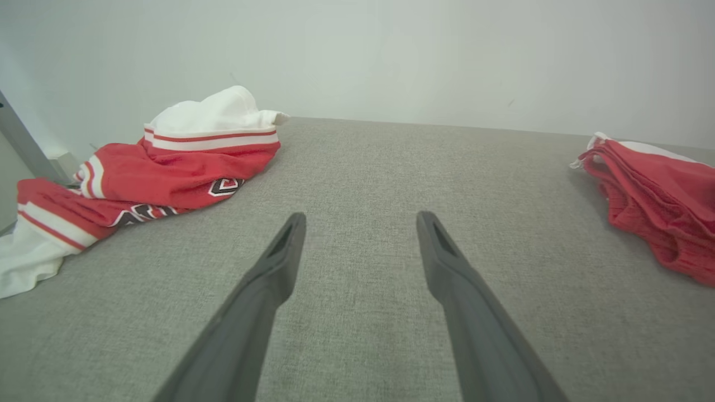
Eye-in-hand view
> Depth check: which is nearer the camera, the spot at x=236, y=140 or the spot at x=146, y=91?
the spot at x=236, y=140
> how far away is the spot at x=124, y=166 from the camera in this shot
Answer in cm. A rough figure will do.
23cm
> Depth check: is the spot at x=124, y=226 in front of the spot at x=60, y=293 from the camera's point of view?
no
> Distance of the spot at x=107, y=220 from the lens in cm? A rough figure will do.
21cm
> camera to the spot at x=146, y=76 distance pls
Answer in cm. A rough figure will do.
59cm
> Please estimate how far the spot at x=107, y=220 lies from the spot at x=146, y=91. Answer in cm. A rough figure will do.
57cm
> Give me the direct distance from the spot at x=124, y=226 to the spot at x=146, y=76. Answer in cm. A rough figure will do.
55cm
